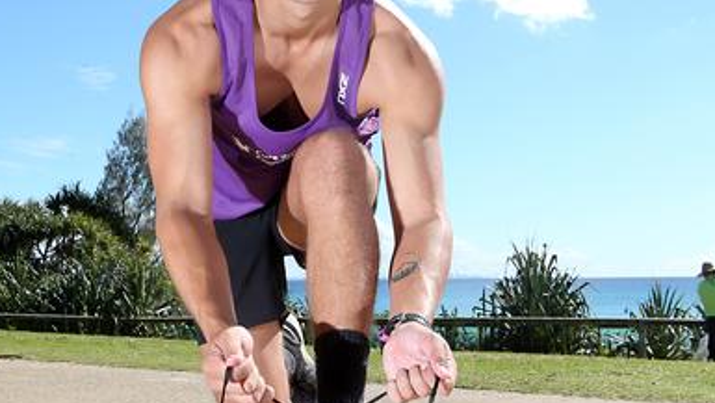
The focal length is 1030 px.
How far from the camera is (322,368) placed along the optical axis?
279cm

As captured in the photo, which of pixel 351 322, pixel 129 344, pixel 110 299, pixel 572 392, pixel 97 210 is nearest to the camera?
pixel 351 322

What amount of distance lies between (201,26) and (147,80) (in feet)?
0.77

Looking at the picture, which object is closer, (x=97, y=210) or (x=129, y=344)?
(x=129, y=344)

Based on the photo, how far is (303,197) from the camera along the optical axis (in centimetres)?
296

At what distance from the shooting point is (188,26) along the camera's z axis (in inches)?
122

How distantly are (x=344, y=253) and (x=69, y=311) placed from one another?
1470cm

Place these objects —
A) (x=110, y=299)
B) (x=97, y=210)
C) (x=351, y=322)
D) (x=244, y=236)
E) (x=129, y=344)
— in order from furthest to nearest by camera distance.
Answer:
(x=97, y=210) > (x=110, y=299) > (x=129, y=344) > (x=244, y=236) > (x=351, y=322)

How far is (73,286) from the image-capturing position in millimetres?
16623

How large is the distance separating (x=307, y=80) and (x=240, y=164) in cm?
63

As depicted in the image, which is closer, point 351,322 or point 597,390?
point 351,322

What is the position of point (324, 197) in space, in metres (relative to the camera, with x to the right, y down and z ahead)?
(-0.09, -0.01, 2.90)

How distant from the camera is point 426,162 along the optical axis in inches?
119

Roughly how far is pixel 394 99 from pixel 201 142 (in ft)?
1.94

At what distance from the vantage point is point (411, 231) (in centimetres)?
294

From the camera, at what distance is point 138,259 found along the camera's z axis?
17.5 metres

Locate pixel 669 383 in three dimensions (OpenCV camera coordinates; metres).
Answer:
(2.06, 1.20, 6.96)

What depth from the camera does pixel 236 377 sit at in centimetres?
229

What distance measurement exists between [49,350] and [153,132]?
293 inches

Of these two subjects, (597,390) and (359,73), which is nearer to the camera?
(359,73)

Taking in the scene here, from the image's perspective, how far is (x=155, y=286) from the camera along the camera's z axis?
16.5 metres

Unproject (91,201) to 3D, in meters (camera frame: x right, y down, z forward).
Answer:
(-13.23, 0.00, 50.87)

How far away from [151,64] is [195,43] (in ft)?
0.48
